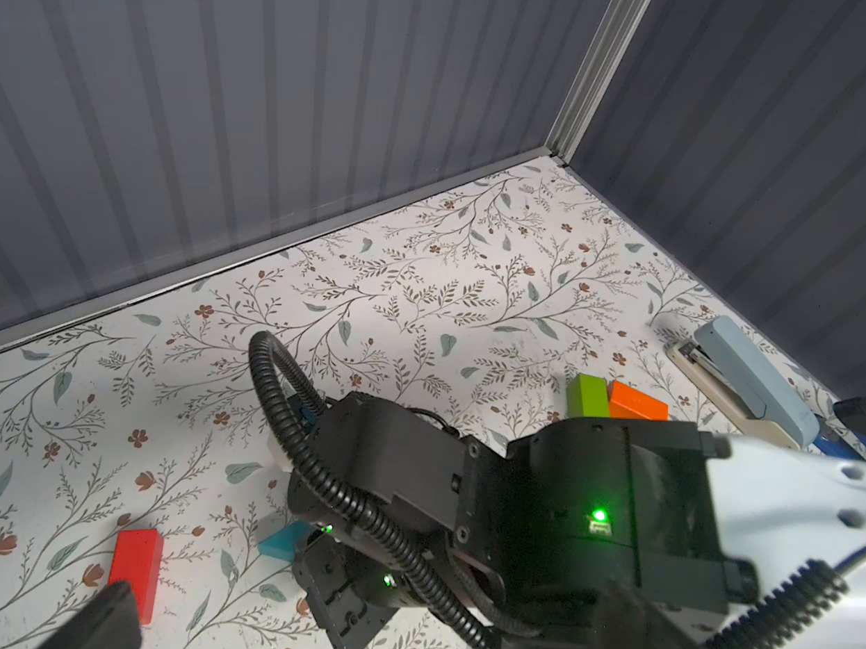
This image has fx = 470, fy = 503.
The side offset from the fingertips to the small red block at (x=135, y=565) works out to seventeen centimetres to the left.
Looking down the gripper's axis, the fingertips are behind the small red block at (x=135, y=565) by eighteen centimetres.
